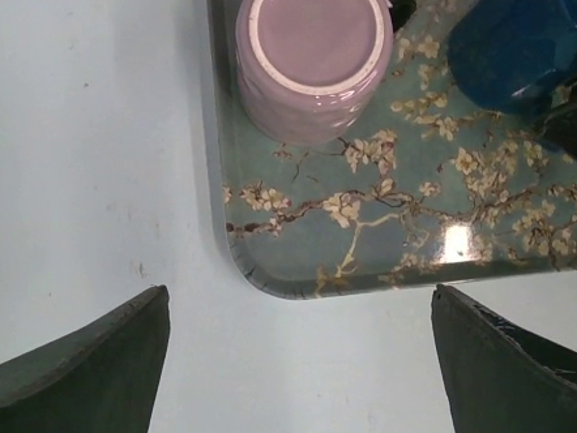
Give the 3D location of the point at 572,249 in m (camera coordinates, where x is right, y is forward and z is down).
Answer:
(0.205, 0.359, 0.024)

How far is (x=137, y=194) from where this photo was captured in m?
0.342

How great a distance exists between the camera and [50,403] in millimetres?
81

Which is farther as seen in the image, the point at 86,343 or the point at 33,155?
the point at 33,155

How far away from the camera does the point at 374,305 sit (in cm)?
34.9

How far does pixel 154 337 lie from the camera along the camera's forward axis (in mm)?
136

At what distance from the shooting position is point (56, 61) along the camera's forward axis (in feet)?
1.130

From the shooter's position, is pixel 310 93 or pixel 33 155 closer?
pixel 310 93

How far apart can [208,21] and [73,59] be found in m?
0.093

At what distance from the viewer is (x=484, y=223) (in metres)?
0.355

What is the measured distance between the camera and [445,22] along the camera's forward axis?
0.361 metres

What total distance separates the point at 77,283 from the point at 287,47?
0.664 ft

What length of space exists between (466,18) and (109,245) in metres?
0.276

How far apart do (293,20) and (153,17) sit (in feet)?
0.424

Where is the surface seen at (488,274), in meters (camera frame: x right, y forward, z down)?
(0.141, 0.353, 0.041)

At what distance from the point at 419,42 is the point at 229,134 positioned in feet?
0.488

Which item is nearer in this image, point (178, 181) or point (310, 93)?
point (310, 93)

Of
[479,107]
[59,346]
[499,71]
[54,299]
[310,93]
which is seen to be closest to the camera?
[59,346]

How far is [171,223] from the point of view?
13.49 inches

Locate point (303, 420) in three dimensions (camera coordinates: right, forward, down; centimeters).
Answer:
(1.0, 34.1, 13.9)

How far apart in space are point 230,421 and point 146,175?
6.84 inches

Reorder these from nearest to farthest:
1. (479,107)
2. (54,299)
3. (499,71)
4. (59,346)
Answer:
(59,346)
(499,71)
(54,299)
(479,107)

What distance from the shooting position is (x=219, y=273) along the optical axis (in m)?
0.343
